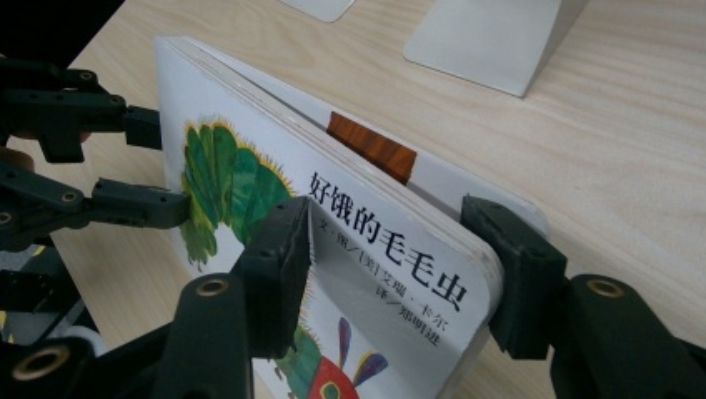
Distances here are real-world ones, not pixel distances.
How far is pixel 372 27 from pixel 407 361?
0.23 m

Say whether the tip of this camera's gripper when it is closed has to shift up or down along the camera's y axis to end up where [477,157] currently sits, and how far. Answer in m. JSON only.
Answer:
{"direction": "up", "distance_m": 0.029}

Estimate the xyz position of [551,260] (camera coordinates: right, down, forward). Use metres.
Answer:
(0.037, 0.011, 0.067)

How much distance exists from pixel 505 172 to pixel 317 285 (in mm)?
124

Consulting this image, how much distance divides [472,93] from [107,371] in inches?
7.95

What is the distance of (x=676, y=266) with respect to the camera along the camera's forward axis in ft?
0.47

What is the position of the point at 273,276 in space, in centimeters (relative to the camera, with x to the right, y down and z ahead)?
(-1.5, 1.5, 6.9)

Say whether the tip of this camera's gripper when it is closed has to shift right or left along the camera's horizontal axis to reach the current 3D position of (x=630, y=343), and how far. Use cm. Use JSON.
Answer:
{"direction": "right", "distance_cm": 3.2}

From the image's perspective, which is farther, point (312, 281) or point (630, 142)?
point (630, 142)

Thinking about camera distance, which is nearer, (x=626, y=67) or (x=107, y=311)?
(x=626, y=67)

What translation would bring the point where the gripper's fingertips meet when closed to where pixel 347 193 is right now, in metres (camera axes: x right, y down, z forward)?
(-0.010, -0.008, -0.025)

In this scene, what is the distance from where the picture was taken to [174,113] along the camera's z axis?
0.18 meters

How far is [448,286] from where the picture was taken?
0.07 m

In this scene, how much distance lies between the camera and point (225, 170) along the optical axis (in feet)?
0.48

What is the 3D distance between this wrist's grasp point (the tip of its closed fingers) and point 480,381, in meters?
0.10

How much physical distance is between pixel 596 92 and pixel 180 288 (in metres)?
0.26

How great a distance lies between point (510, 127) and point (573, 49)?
0.180 feet

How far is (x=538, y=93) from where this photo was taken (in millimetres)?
190

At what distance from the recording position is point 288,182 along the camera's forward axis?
10.4cm

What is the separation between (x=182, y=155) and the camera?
179 millimetres

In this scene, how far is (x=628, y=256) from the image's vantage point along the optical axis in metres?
0.15

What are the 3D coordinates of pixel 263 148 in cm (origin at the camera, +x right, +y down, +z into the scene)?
(-2.7, -1.6, 11.3)

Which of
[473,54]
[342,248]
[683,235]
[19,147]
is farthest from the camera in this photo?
[19,147]

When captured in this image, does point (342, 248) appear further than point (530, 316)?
Yes

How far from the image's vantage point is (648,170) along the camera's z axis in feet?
0.52

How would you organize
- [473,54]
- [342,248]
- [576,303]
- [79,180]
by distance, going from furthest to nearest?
[79,180]
[473,54]
[342,248]
[576,303]

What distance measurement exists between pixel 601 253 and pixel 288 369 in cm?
14.0
